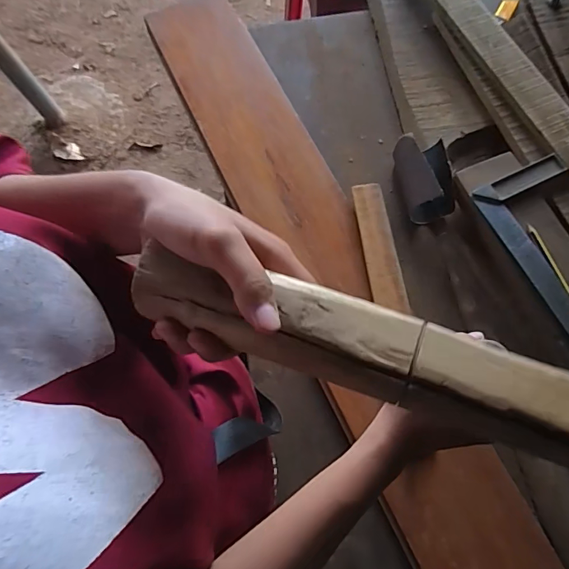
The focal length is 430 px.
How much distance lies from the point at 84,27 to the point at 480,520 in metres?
2.094

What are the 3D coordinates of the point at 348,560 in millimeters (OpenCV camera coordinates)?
(68, 279, 428)

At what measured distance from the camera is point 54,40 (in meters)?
1.764

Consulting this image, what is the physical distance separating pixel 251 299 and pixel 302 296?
0.027 meters

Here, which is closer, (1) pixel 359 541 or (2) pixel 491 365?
(2) pixel 491 365

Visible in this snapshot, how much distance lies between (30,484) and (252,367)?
33.4cm

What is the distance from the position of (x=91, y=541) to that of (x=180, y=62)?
643 mm

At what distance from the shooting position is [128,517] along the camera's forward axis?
195 mm

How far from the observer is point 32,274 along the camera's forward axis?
222mm

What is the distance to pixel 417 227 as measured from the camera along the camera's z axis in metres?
0.546

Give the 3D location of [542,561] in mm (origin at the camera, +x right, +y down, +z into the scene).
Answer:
(259, 277, 399)

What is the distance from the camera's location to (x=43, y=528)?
0.550 feet

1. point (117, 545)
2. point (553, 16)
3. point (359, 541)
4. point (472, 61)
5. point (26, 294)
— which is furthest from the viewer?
point (553, 16)

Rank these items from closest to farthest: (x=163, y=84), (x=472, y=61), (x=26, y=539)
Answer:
1. (x=26, y=539)
2. (x=472, y=61)
3. (x=163, y=84)

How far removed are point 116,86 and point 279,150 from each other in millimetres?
1391

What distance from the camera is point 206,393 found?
1.170 ft

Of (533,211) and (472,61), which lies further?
(472,61)

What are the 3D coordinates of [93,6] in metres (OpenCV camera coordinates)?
(-0.738, -1.106, 1.820)

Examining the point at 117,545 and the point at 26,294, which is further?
the point at 26,294

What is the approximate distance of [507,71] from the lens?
53.0 centimetres

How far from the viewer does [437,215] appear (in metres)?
0.525

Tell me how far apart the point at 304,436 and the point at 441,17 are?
61.5 centimetres

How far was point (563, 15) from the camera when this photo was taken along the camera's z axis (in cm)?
62.6
